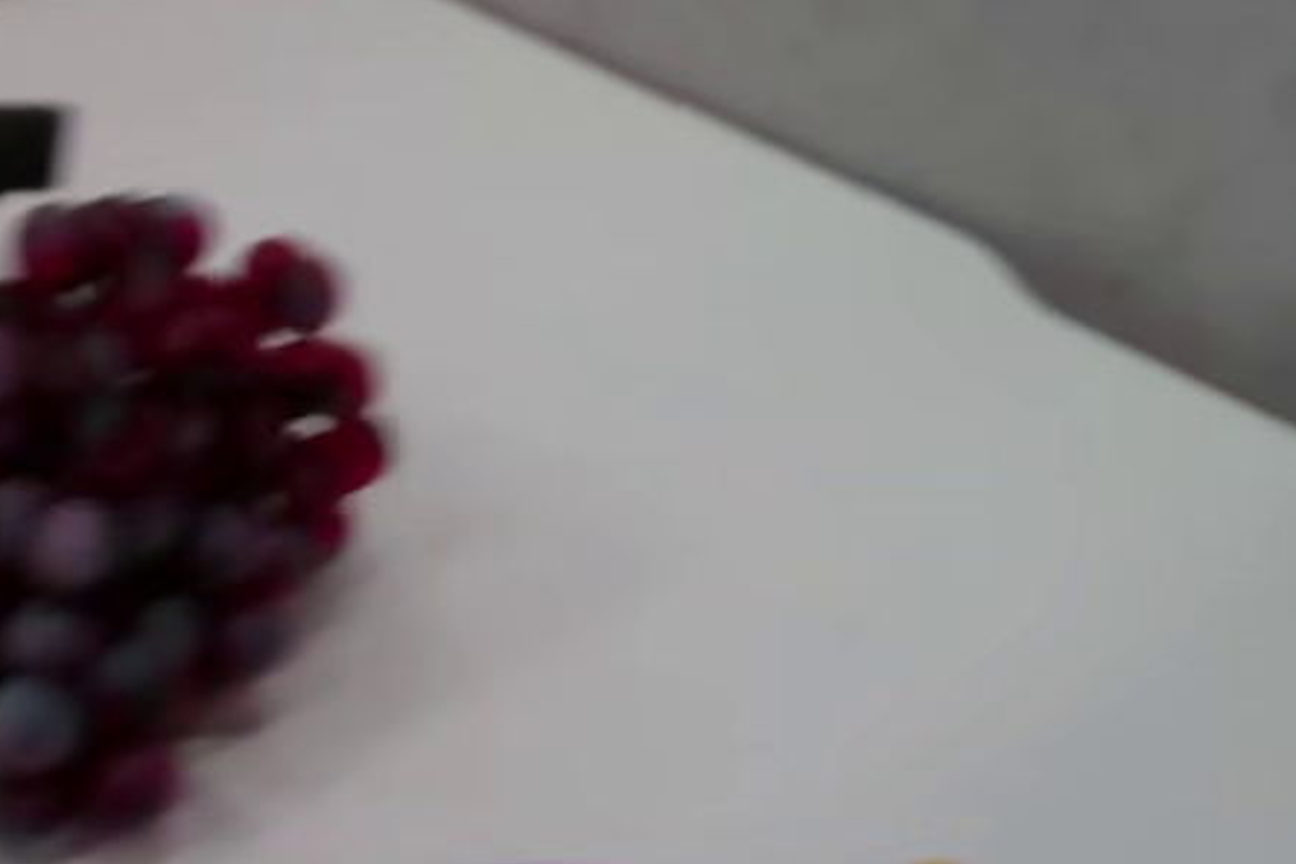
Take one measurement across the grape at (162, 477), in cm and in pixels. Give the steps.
True size ≈ 13.0 cm
Edge pixels: (162, 197), (162, 812)
Apparent size = 812 − 197 = 615 px
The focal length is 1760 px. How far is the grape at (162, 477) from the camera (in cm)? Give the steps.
Depth = focal length × true size / apparent size = 1760 × 13.0 / 615 = 37.2 cm
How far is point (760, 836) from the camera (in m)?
0.372
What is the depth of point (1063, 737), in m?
0.415
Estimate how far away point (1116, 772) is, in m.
0.407
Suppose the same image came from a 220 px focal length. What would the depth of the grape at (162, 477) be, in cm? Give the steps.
Depth = focal length × true size / apparent size = 220 × 13.0 / 615 = 4.7 cm
